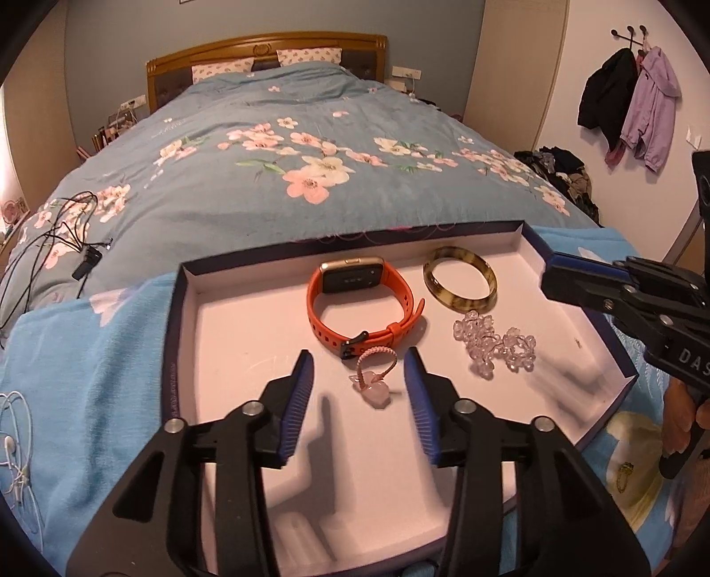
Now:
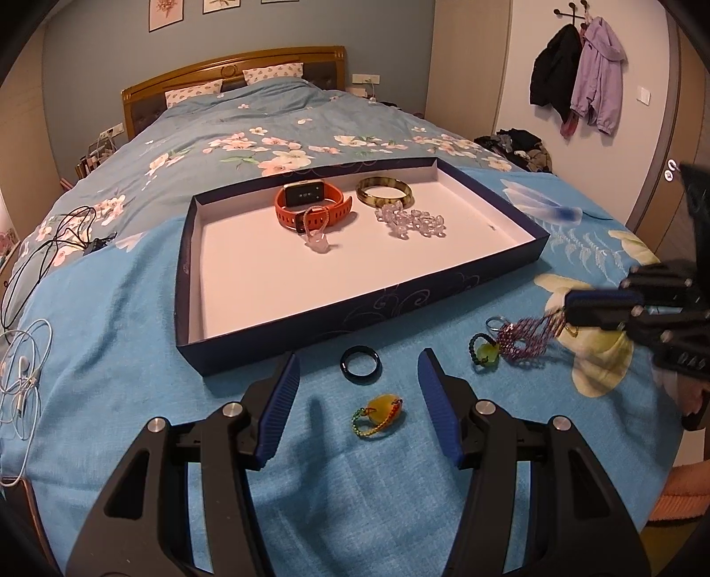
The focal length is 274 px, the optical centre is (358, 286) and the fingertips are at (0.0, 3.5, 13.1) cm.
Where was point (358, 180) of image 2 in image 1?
[427, 251]
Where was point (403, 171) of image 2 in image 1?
[481, 238]
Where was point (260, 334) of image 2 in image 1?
out of view
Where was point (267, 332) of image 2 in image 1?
out of view
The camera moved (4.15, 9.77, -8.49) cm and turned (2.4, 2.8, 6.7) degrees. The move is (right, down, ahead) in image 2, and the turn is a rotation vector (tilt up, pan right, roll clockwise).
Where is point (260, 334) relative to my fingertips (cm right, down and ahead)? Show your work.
Same point in image 1: out of view, so can't triangulate
Estimated depth ~ 13.2 cm
Right of the camera ~ -5.0 cm
Down from the camera ~ 2.5 cm
Offset = (right, down, depth) - fingertips = (-5.0, 2.5, 13.2) - (0.0, 3.5, 13.1) = (-5.0, -1.0, 0.1) cm
Is that point where the fingertips would close? maybe
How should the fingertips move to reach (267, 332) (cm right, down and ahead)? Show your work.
Same point in image 1: out of view, so can't triangulate
Estimated depth ~ 13.3 cm
Right of the camera ~ -4.6 cm
Down from the camera ~ 2.4 cm
Offset = (right, down, depth) - fingertips = (-4.6, 2.4, 13.3) - (0.0, 3.5, 13.1) = (-4.6, -1.1, 0.2) cm
Is that point where the fingertips would close? maybe
